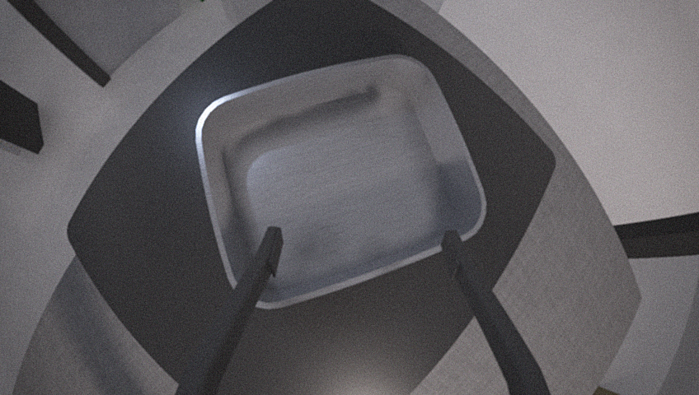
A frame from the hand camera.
The spot at pixel x=602, y=309 and the spot at pixel x=125, y=107: which is further from the camera?
The spot at pixel x=125, y=107 is the farther one.
Work out how far the spot at pixel x=326, y=162 is from the bin at x=337, y=174.
I'd say 16 millimeters.
What is the depth value of the bin at x=337, y=174?
Roughly 258 millimeters.
I'd like to know the distance between the spot at pixel x=57, y=95 and the spot at pixel x=175, y=84.
About 2238 millimeters, straight-line.
